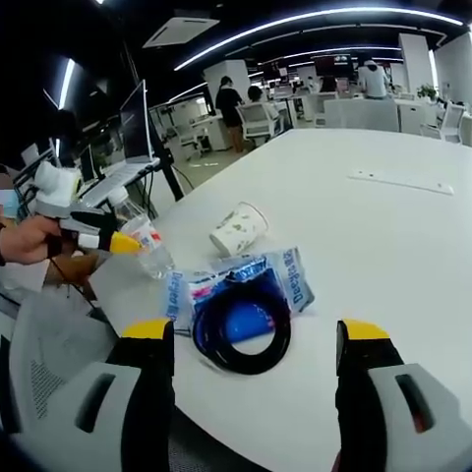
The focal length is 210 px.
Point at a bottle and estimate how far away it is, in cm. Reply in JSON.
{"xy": [134, 221], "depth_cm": 28.0}
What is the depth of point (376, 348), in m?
0.069
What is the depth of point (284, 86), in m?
2.888
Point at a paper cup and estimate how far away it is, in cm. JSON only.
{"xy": [245, 223], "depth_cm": 32.7}
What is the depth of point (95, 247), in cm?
23.5
